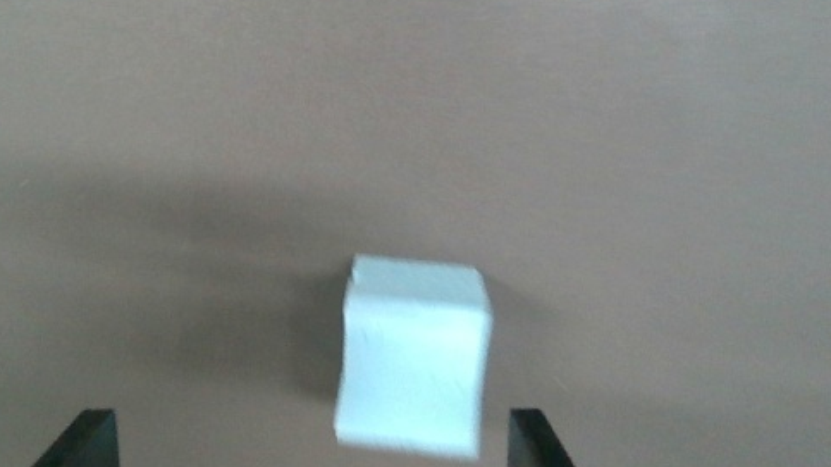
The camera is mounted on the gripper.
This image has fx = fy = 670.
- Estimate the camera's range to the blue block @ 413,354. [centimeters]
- 25.9 centimeters
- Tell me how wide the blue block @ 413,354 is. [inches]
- 2.2 inches
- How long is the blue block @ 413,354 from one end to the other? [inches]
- 3.3 inches
